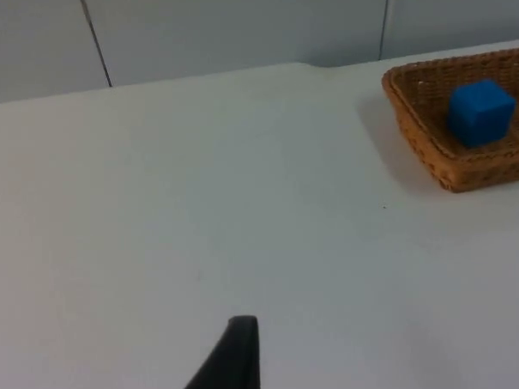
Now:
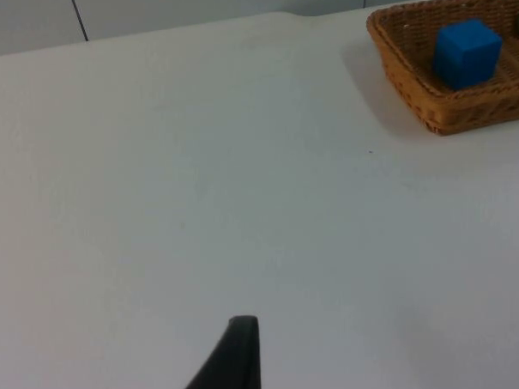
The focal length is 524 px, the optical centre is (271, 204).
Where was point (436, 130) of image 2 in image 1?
[449, 187]
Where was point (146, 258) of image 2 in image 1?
[162, 311]
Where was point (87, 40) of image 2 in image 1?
[109, 87]
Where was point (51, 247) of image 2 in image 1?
[71, 297]
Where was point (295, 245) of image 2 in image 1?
[309, 302]
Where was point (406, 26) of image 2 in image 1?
[420, 82]
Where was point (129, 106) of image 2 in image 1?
[149, 154]
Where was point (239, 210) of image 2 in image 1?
[254, 264]
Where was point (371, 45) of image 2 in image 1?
[385, 99]
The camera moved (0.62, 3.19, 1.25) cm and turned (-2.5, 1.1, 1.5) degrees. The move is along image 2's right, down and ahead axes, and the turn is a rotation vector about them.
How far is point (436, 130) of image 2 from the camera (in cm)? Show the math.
In image 1: (449, 187)
Lens distortion: small
Without the rotation = (449, 187) rotated by (2.5, -1.1, -1.5) degrees = (437, 160)
Disparity in y = 160 - 130 = 30 px
Pixels from centre = 160 - 204 = -44 px
Depth = (focal length * move down - pixels from centre * move ahead) / disparity = (524 * 3.19 - (-44) * 1.25) / 30 = (1671.56 - (-55)) / 30 = 1726.56 / 30 = 57.6 cm
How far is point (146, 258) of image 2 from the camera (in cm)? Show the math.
In image 1: (162, 311)
Lens distortion: small
Without the rotation = (162, 311) rotated by (2.5, -1.1, -1.5) degrees = (155, 291)
Disparity in y = 291 - 258 = 33 px
Pixels from centre = 291 - 204 = 87 px
Depth = (focal length * move down - pixels from centre * move ahead) / disparity = (524 * 3.19 - 87 * 1.25) / 33 = (1671.56 - 108.75) / 33 = 1562.81 / 33 = 47.4 cm
